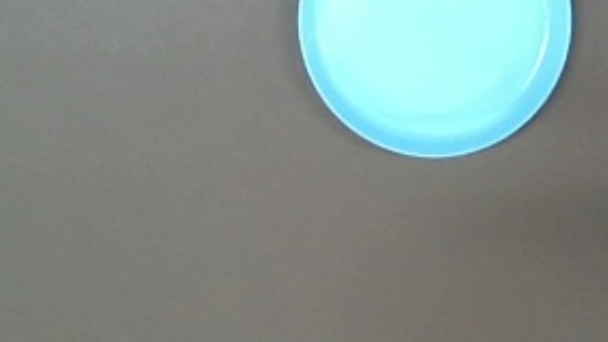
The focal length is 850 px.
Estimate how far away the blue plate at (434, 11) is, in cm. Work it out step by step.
Real size ~ 18.5 cm
Edge pixels: (299, 20), (569, 20)
Size in pixels = 569 - 299 = 270 px
Distance = focal length * real size / size in pixels = 850 * 18.5 / 270 = 58.2 cm
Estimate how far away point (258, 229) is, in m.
0.609
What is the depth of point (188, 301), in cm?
61.6
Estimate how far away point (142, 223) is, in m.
0.609
